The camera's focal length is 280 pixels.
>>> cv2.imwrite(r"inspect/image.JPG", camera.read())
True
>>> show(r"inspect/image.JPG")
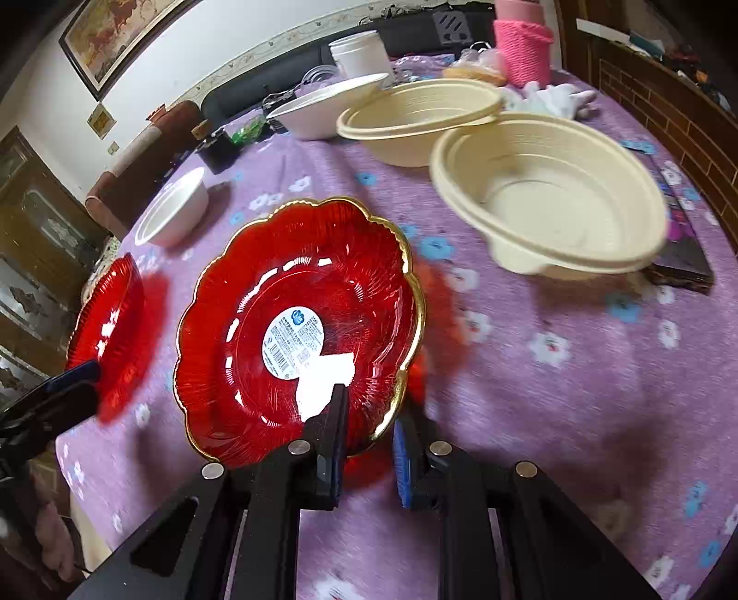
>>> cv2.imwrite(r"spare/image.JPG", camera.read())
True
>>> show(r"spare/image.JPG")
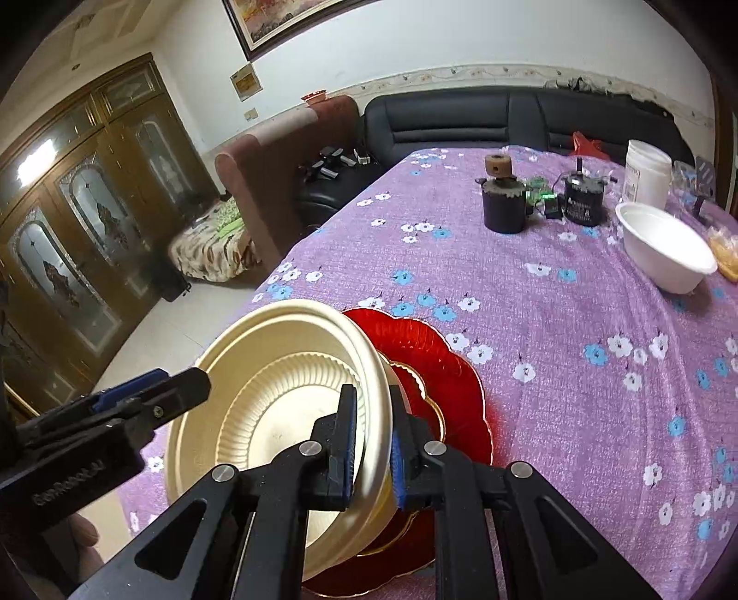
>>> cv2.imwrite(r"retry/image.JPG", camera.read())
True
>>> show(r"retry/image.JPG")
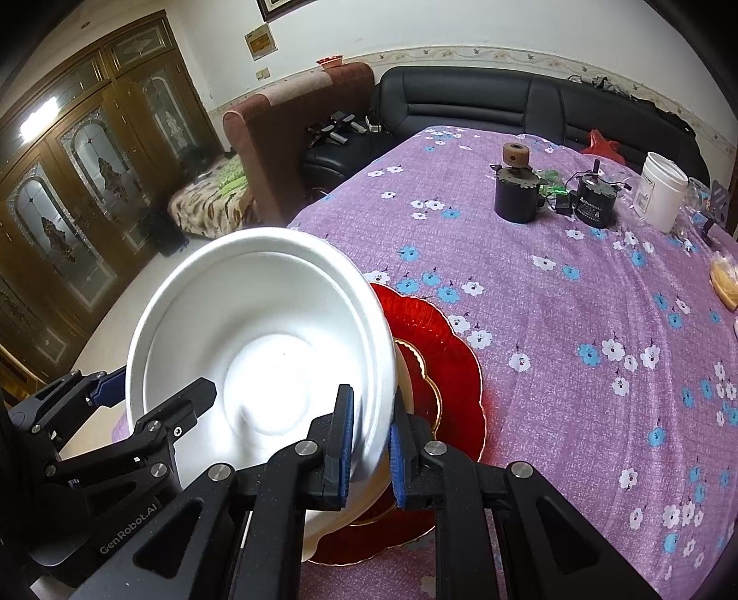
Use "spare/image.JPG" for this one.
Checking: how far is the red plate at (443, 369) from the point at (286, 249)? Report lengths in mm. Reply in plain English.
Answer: Straight line: 1362 millimetres.
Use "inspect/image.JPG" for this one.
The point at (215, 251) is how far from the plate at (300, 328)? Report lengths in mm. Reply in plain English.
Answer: The distance is about 155 millimetres.
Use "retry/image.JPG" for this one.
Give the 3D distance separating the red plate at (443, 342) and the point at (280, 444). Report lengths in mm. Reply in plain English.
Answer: Just about 122 millimetres.
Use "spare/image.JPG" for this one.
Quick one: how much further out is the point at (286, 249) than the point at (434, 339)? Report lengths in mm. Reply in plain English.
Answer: By about 1212 millimetres.
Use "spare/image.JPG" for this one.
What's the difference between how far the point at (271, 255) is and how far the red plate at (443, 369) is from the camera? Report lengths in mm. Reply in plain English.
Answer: 1237 millimetres.
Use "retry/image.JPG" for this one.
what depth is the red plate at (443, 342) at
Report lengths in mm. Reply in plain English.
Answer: 187 millimetres or so.
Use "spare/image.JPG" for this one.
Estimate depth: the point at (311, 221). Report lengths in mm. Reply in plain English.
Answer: Estimated at 1340 millimetres.
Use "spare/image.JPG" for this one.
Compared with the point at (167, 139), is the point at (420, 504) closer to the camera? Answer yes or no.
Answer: Yes
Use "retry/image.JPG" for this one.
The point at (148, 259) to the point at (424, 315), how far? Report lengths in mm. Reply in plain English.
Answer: Roughly 3135 millimetres.
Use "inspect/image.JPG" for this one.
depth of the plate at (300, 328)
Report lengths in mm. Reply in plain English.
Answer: Around 159 millimetres.
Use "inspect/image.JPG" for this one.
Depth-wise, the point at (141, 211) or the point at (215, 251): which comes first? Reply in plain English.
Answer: the point at (215, 251)
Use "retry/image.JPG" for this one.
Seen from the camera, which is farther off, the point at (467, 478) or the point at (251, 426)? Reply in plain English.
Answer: Looks like the point at (251, 426).
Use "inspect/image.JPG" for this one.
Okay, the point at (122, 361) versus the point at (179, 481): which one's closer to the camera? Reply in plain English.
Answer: The point at (179, 481) is nearer the lens.
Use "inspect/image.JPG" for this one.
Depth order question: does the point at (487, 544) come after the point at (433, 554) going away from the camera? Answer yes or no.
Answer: No
